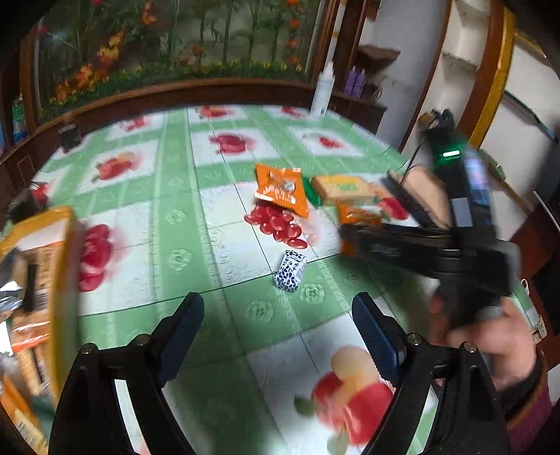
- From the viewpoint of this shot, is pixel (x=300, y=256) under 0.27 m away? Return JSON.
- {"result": true}
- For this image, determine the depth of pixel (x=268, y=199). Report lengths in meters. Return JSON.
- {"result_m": 0.234}
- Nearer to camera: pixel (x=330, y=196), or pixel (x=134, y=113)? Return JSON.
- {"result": "pixel (x=330, y=196)"}
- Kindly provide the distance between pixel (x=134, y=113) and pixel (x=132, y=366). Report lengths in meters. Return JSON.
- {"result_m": 1.241}
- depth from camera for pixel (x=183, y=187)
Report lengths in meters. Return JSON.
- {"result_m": 0.253}
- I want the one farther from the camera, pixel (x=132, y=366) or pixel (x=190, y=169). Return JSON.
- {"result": "pixel (x=190, y=169)"}
